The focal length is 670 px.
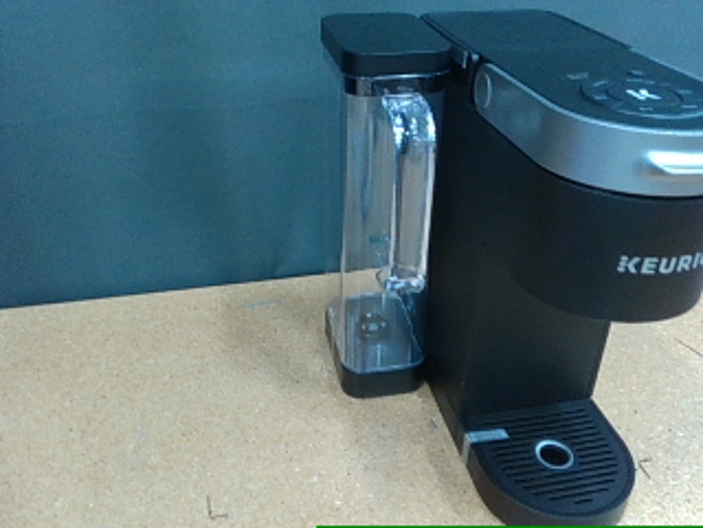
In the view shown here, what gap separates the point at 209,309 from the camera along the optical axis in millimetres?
711

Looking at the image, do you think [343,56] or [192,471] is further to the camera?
[192,471]

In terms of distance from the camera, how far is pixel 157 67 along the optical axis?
63.9 cm

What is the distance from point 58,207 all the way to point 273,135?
226mm

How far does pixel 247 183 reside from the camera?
0.715m

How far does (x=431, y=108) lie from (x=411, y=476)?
0.280 meters

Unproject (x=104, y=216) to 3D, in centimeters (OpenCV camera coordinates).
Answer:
(-26.5, -4.8, 69.4)

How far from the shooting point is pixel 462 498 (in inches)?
20.14

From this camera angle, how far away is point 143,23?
619 mm

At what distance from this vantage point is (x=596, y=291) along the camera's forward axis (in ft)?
1.223

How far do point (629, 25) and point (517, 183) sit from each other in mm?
484

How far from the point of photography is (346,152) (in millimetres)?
480

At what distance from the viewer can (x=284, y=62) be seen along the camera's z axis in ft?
2.187

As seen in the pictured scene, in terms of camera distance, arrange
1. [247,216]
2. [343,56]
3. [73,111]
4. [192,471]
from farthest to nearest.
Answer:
[247,216], [73,111], [192,471], [343,56]

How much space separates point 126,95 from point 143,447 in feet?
1.071

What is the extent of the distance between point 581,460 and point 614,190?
25.2 centimetres

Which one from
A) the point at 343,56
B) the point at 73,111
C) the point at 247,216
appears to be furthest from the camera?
the point at 247,216

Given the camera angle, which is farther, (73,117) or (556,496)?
(73,117)

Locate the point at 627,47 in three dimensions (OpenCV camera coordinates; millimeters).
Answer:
(182, -149, 468)

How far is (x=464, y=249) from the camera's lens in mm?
491

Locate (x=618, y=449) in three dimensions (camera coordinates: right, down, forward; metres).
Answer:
(0.196, 0.143, 0.519)

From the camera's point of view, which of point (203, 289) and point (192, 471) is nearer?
point (192, 471)

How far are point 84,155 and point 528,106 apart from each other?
462 millimetres
